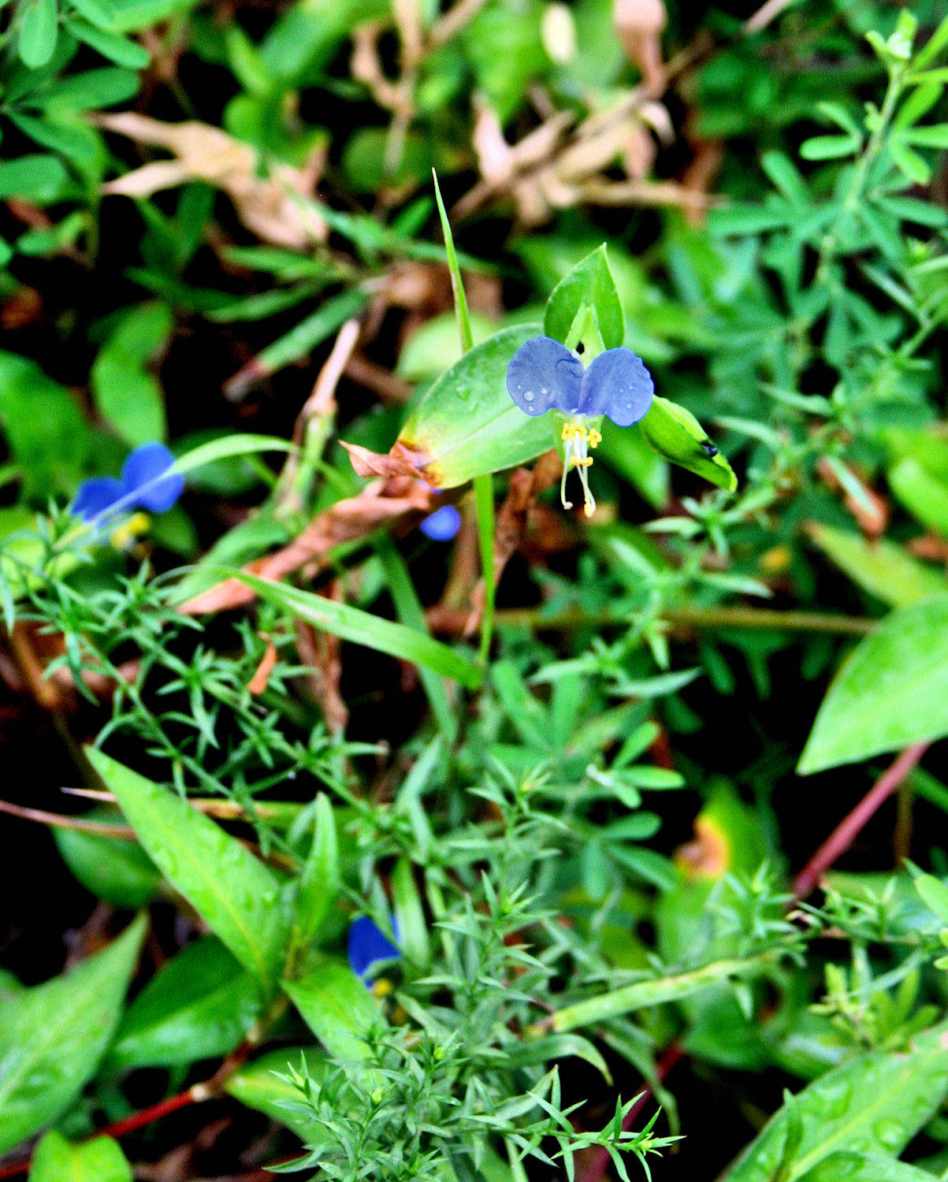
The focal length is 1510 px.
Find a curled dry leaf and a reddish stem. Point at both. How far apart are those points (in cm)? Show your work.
Curled dry leaf: pixel (323, 540), depth ~ 24.9 cm
Reddish stem: pixel (856, 820), depth ~ 28.2 cm
Gap across the image ~ 10.9 cm
Depth gap = 28.2 - 24.9 = 3.3 cm
Total distance = sqrt(gap across the image**2 + depth gap**2) = sqrt(10.9**2 + 3.3**2) = 11.4 cm
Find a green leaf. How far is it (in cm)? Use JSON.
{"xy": [366, 629], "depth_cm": 22.9}
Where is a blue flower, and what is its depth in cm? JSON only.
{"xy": [578, 396], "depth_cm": 19.6}
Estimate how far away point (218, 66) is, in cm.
33.1
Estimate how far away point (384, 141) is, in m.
0.331
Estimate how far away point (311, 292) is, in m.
0.314
